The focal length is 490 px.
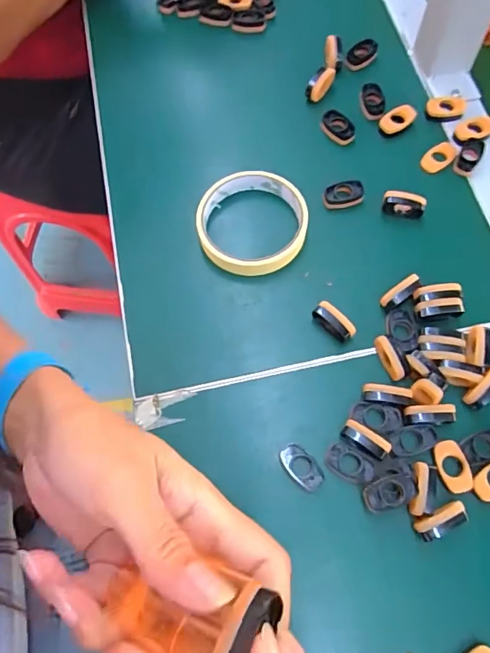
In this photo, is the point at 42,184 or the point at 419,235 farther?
the point at 42,184

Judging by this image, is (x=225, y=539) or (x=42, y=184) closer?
(x=225, y=539)

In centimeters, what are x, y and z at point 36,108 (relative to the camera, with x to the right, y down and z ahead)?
(-25.5, -26.7, 59.8)

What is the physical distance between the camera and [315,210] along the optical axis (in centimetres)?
39.8

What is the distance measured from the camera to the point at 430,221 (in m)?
0.39

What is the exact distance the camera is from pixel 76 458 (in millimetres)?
186

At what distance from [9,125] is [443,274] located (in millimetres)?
550

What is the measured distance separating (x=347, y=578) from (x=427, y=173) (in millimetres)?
318

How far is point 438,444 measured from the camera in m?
0.32

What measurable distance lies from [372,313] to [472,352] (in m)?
0.07

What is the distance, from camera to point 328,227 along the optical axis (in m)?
0.40

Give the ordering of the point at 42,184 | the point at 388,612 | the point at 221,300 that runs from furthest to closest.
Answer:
1. the point at 42,184
2. the point at 221,300
3. the point at 388,612

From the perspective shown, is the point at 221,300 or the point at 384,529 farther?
the point at 221,300

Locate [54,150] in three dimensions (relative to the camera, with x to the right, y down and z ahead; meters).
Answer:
(-0.248, -0.230, 0.635)

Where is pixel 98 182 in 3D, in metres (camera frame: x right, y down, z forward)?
(-0.200, -0.196, 0.666)

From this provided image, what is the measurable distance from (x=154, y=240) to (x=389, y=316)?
7.75 inches

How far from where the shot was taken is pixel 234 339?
36.5cm

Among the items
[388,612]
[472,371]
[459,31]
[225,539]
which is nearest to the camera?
[225,539]

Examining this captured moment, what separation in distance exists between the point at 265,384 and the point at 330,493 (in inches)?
3.36

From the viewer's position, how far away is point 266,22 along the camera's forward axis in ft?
1.57

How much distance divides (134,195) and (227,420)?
9.14 inches

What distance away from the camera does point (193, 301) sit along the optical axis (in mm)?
381

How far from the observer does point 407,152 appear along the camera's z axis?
41.7cm
